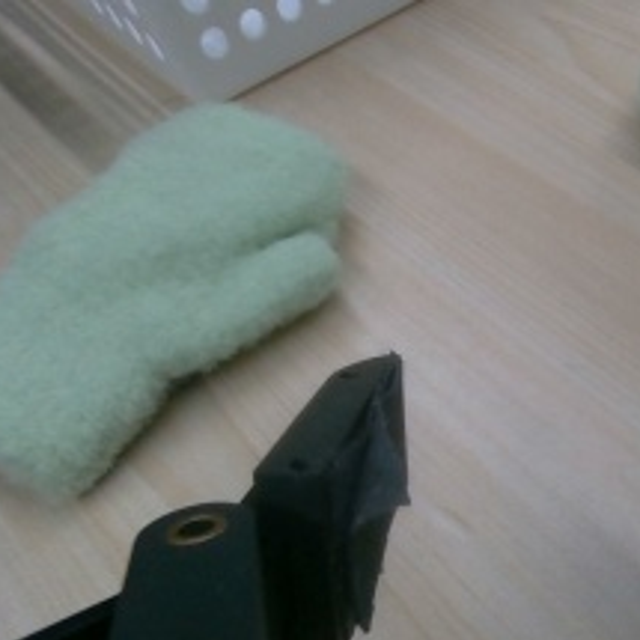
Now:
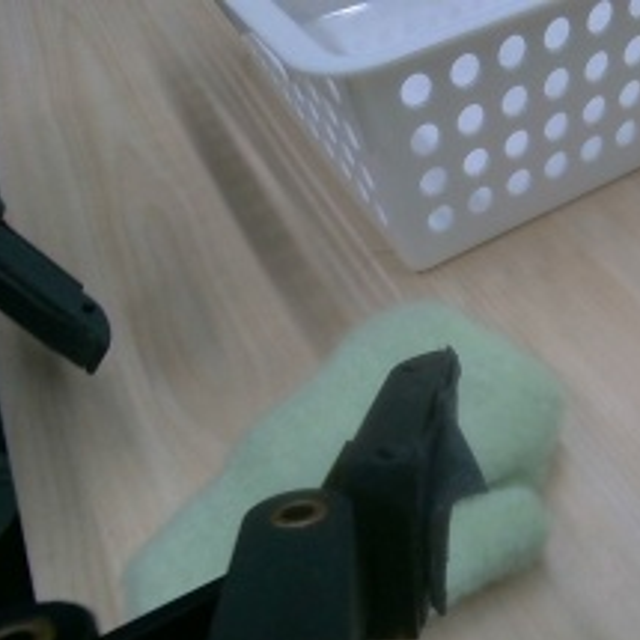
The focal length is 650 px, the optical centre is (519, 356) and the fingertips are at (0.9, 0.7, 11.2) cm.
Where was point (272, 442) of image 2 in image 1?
[55, 230]
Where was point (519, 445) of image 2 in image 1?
[300, 196]
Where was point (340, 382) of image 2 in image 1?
[125, 176]
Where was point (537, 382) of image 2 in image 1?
[313, 147]
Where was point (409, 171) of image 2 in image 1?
out of view
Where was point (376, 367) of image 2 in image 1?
[160, 159]
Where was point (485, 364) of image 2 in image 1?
[260, 137]
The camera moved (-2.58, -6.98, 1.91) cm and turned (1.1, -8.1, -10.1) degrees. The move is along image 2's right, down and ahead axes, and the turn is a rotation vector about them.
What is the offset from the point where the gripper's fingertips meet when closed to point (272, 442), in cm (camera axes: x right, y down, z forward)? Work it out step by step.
In image 1: (55, 230)
Lens distortion: small
With the camera's turn undone = (55, 230) rotated by (-1.1, 8.1, 10.1) degrees = (208, 188)
Parallax in y = 188 - 442 = -254 px
Pixels from centre = 188 - 356 = -168 px
Depth = (focal length * move down - pixels from centre * move ahead) / parallax = (650 * (-6.98) - (-168) * 1.91) / (-254) = (-4537 - (-320.88)) / (-254) = -4216.12 / (-254) = 16.6 cm
Right of the camera = (x - centre x) * depth / focal length = (272 - 519) * 16.6 / 650 = -6.3 cm
Down from the camera = (y - centre y) * depth / focal length = (442 - 356) * 16.6 / 650 = 2.2 cm
Offset = (right, down, depth) - fingertips = (-6.3, 2.2, 16.6) - (0.9, 0.7, 11.2) = (-7.2, 1.5, 5.4) cm
Between the fingers? no
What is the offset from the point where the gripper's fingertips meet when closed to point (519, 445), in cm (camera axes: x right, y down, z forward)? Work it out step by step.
In image 1: (300, 196)
Lens distortion: small
With the camera's turn undone = (300, 196) rotated by (-1.1, 8.1, 10.1) degrees = (427, 188)
Parallax in y = 188 - 445 = -257 px
Pixels from centre = 188 - 356 = -168 px
Depth = (focal length * move down - pixels from centre * move ahead) / parallax = (650 * (-6.98) - (-168) * 1.91) / (-257) = (-4537 - (-320.88)) / (-257) = -4216.12 / (-257) = 16.4 cm
Right of the camera = (x - centre x) * depth / focal length = (519 - 519) * 16.4 / 650 = 0.0 cm
Down from the camera = (y - centre y) * depth / focal length = (445 - 356) * 16.4 / 650 = 2.2 cm
Offset = (right, down, depth) - fingertips = (0.0, 2.2, 16.4) - (0.9, 0.7, 11.2) = (-0.9, 1.5, 5.2) cm
Between the fingers? no
